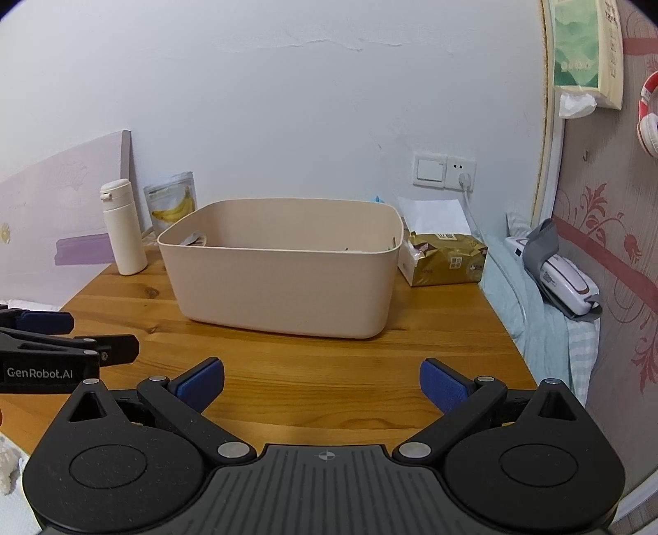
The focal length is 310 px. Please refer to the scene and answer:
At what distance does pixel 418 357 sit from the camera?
0.328m

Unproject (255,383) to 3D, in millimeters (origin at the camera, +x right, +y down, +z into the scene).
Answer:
(-73, 96, 297)

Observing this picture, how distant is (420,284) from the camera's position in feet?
1.512

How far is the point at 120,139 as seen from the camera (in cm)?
62.7

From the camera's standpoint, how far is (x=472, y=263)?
1.476 ft

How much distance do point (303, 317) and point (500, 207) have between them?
2.344ft

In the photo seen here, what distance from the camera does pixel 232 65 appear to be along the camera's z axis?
1.916ft

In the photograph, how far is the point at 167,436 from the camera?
0.056m

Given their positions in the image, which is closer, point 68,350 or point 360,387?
point 68,350

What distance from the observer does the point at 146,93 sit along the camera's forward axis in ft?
1.979

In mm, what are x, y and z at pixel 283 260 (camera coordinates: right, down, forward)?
(-42, -27, 293)

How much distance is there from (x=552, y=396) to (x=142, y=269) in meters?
0.619

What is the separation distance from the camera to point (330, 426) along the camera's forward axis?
253mm

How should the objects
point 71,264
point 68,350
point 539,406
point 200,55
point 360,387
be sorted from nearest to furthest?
point 539,406 < point 68,350 < point 360,387 < point 200,55 < point 71,264

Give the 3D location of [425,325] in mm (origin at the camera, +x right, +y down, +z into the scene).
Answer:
(127, 47, 379)

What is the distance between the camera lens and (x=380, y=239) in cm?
45.5

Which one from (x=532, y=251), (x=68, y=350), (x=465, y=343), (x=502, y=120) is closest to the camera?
(x=68, y=350)

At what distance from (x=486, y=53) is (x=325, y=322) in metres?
0.784

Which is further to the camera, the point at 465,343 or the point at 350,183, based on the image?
the point at 350,183

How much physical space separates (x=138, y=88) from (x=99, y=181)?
288mm

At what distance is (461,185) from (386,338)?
566 mm

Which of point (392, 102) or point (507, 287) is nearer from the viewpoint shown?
point (507, 287)

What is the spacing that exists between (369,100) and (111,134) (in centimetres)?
70.8
